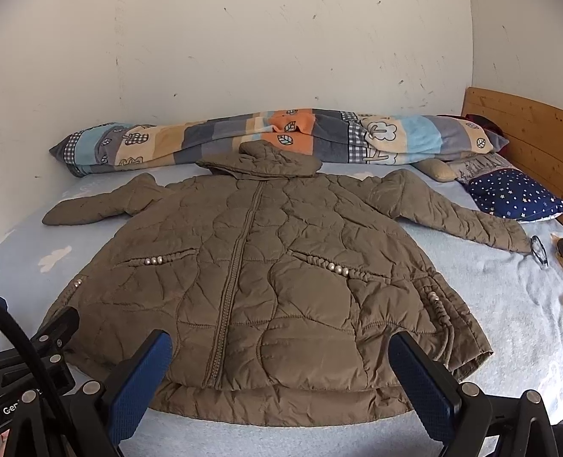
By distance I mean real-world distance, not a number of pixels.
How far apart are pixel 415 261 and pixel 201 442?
0.345m

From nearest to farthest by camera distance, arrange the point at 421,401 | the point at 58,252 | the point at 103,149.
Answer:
the point at 421,401, the point at 58,252, the point at 103,149

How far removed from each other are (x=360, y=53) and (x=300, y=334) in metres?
1.307

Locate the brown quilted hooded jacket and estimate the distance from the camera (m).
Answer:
[267, 269], 0.306 m

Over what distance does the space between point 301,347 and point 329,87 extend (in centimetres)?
124.7

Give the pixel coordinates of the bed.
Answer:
(541, 346)

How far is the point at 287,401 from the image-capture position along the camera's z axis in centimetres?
18.6

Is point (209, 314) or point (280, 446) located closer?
point (280, 446)

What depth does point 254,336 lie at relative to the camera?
22.9cm

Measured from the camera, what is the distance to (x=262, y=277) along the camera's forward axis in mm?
294

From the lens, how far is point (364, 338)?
0.229 m

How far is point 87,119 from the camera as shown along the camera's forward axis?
3.059 ft

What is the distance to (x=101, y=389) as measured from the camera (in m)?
0.055

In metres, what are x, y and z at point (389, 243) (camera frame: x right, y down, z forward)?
(0.160, 0.020, 0.363)

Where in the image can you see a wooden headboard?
(548,142)

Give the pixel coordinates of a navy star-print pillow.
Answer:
(515, 195)

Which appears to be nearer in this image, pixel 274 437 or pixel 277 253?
pixel 274 437

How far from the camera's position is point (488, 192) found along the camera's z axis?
0.583 metres

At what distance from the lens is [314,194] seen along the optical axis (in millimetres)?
524

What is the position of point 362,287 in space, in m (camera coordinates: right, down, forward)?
(0.093, 0.067, 0.286)

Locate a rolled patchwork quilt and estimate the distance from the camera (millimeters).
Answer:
(208,137), 856 millimeters

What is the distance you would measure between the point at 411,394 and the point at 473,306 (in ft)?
1.004
